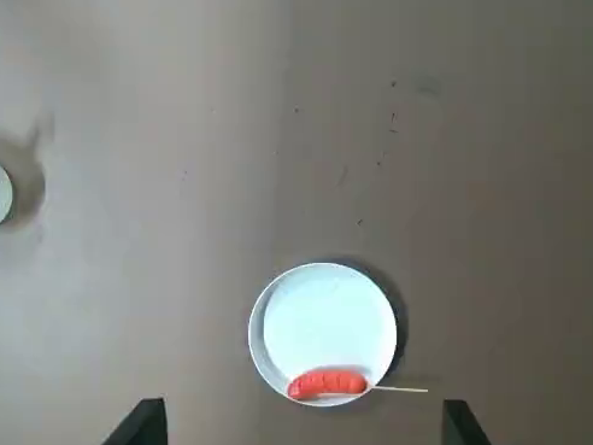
### is the spot at pixel (60, 326) closer than 400 millimetres to the camera
no

### Guess how far the spot at pixel (87, 129) is from the lens. Reply in plain English.
Somewhere near 598 millimetres.

### The spot at pixel (78, 238) is how far from the camera? Reply in plain English.
Roughly 609 millimetres.

### Distance from the spot at pixel (15, 181) to the spot at pixel (517, 47)? Reply in plain English.
Just about 640 millimetres.

### Camera-to-spot at pixel (92, 188) range? Reply in plain English.
About 603 millimetres from the camera.

### the depth at the spot at pixel (517, 47)? Reply in plain English.
Approximately 550 millimetres.

### So is the spot at pixel (172, 285) further from the camera than 250 millimetres, would you say?
yes

### For this image, determine the depth of the spot at pixel (15, 181). Reply in plain English.
610 millimetres or so.

